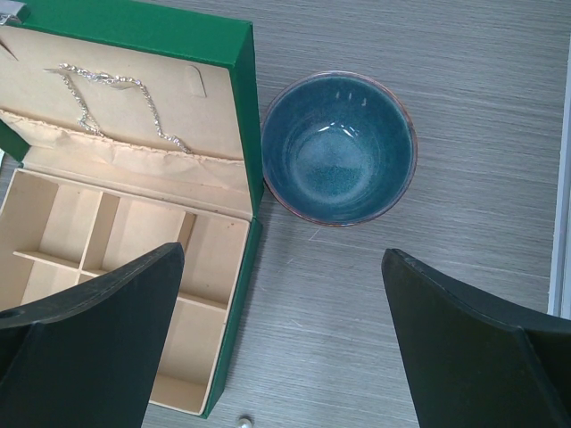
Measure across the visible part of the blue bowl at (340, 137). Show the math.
Actual size: about 13.9 cm
Edges: (339, 71), (339, 225)
Size in the image = 225 - 71 = 154 px
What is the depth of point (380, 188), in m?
0.33
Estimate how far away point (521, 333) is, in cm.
6.2
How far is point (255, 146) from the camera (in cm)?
24.0
